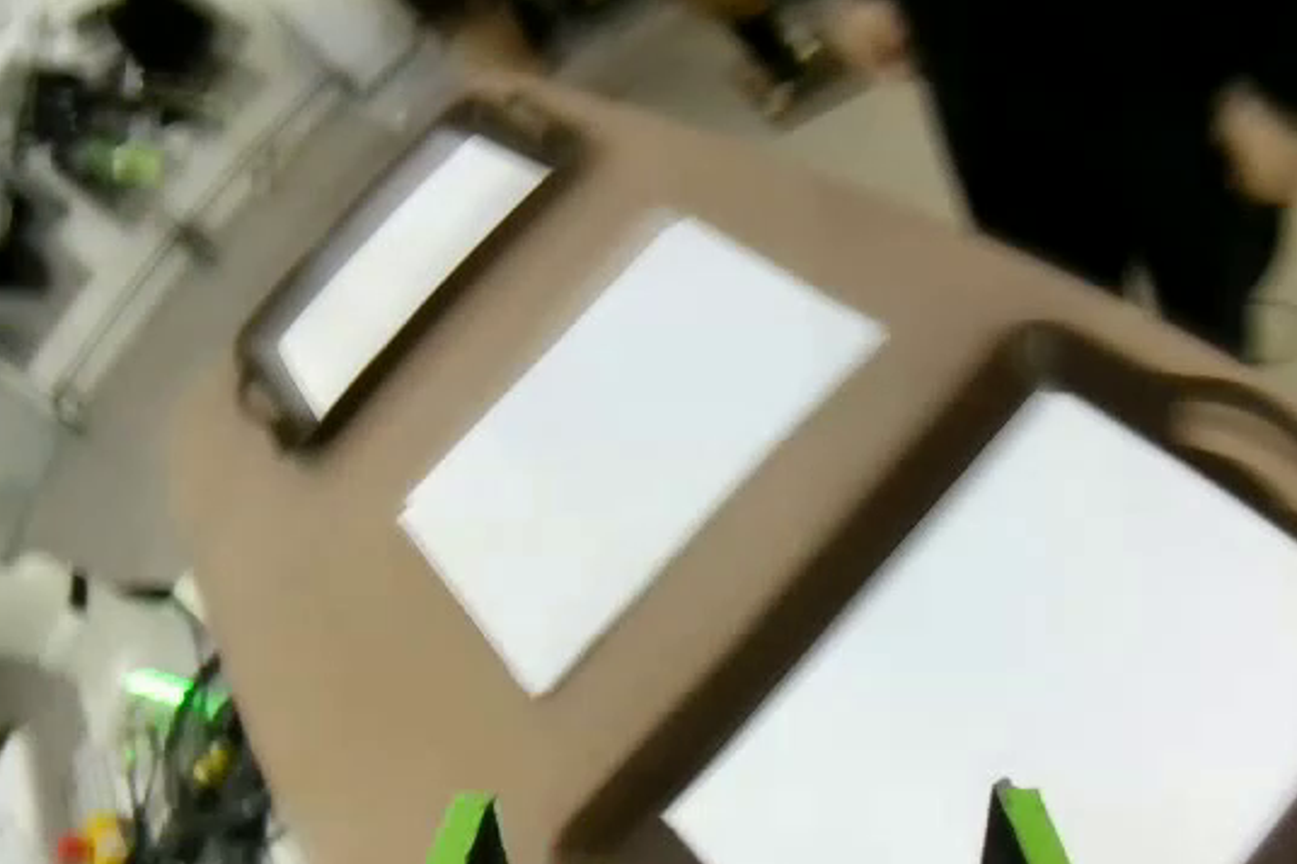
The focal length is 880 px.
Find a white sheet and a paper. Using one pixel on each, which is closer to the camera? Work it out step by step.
White sheet: pixel (480, 180), depth ≈ 76.8 cm
Paper: pixel (705, 354), depth ≈ 54.8 cm
Comparison: 54.8 < 76.8
Closer to the camera: paper
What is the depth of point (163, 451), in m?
2.761
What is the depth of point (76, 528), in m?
2.915
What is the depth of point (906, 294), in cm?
50.2
